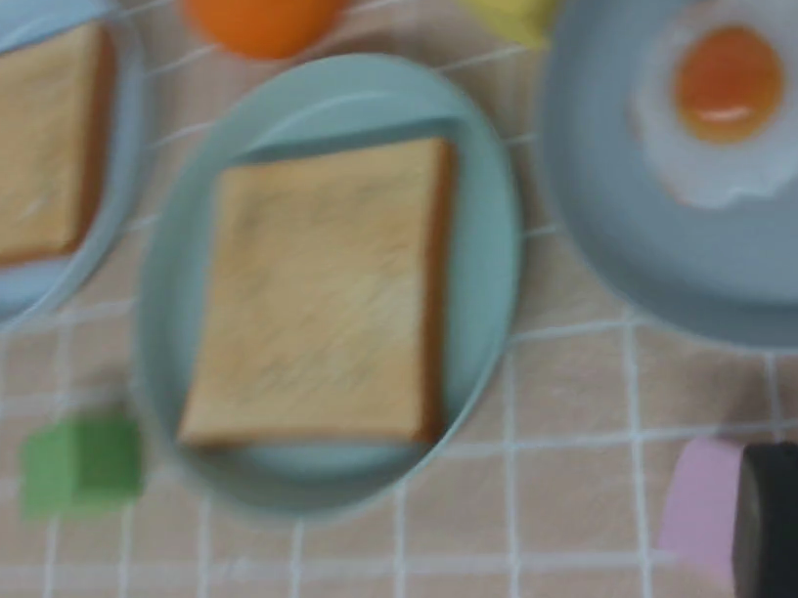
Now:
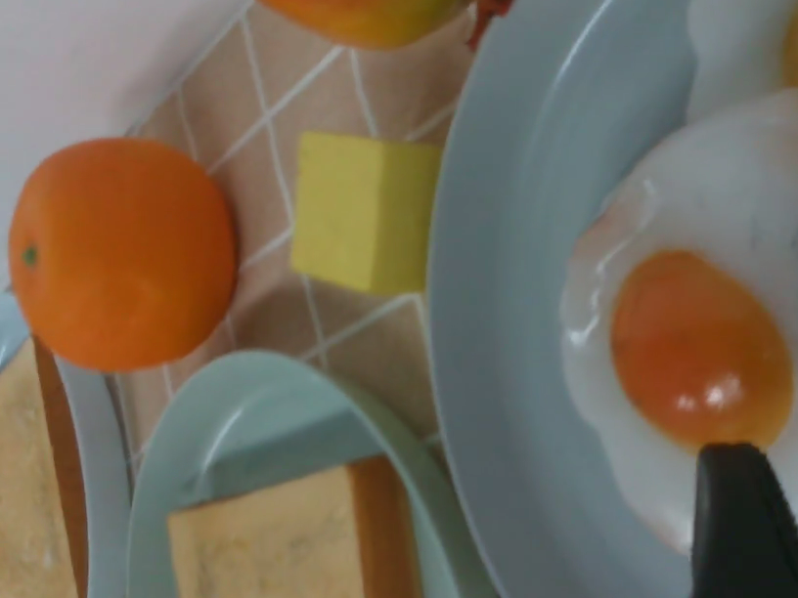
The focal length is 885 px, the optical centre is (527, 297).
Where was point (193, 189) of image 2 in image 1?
out of view
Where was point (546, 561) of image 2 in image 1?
[576, 208]
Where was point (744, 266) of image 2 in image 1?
[782, 32]
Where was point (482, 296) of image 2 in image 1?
[575, 53]
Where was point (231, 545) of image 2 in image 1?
[292, 191]
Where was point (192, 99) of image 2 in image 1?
out of view
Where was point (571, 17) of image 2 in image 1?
out of view
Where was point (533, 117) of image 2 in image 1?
out of view
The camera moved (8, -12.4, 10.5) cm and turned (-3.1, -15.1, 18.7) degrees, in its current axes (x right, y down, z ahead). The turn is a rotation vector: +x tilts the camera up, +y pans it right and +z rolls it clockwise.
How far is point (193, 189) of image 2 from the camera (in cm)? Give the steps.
Match in image 1: out of view, so can't triangulate
Depth ~ 29.9 cm
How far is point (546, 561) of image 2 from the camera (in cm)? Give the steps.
Match in image 1: (576, 208)
Lens distortion: small
With the camera's turn undone = (576, 208) rotated by (3.1, 15.1, -18.7) degrees = (774, 104)
Parallax in y = 104 - 561 = -457 px
Pixels from centre = 104 - 297 = -193 px
Depth = (focal length * move down - pixels from centre * move ahead) / parallax = (885 * (-12.4) - (-193) * 10.5) / (-457) = (-10974 - (-2026.5)) / (-457) = -8947.5 / (-457) = 19.6 cm
